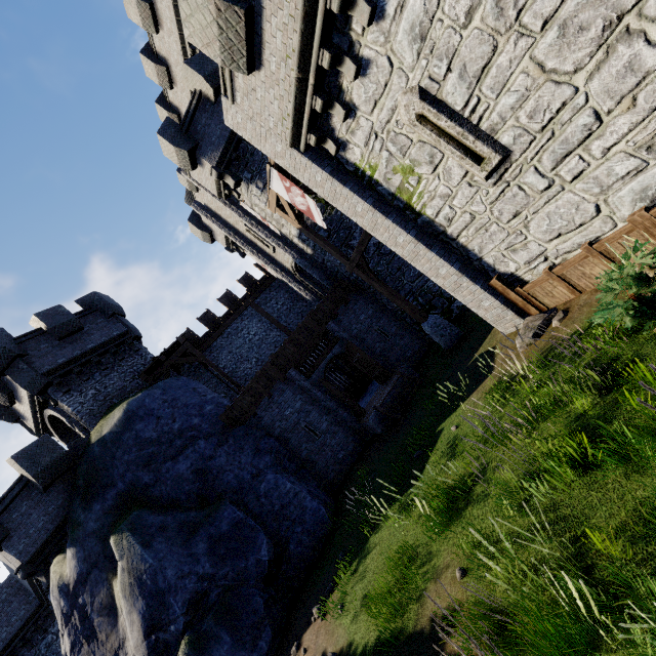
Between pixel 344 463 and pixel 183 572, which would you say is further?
pixel 344 463

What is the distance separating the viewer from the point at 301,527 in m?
11.3

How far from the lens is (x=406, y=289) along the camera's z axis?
635 inches

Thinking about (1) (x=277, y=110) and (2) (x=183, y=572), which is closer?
(1) (x=277, y=110)

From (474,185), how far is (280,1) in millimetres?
5457

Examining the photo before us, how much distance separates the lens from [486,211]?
7.74 metres

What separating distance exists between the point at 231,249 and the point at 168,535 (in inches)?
696

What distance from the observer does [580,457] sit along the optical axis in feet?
15.2

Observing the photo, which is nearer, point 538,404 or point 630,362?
point 630,362

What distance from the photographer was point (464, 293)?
944 centimetres

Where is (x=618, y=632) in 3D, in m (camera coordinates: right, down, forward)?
(2.63, 2.76, 2.97)

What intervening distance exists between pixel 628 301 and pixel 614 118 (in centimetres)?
295

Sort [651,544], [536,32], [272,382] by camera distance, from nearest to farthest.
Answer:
[651,544] < [536,32] < [272,382]

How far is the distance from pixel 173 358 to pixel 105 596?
10.1 m

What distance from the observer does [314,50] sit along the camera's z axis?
22.8 ft

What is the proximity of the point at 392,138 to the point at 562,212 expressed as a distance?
13.4 ft

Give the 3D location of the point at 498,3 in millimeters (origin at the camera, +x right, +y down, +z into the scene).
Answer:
(2646, -5030, 5086)

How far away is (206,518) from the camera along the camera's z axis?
11.1 m

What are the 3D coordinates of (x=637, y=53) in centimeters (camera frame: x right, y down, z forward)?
(436, -387, 462)

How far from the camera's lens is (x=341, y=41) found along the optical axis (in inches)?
272

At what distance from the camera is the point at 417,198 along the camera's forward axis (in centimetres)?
863

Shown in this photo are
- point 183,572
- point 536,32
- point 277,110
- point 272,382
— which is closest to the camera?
point 536,32

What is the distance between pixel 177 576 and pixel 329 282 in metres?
13.8
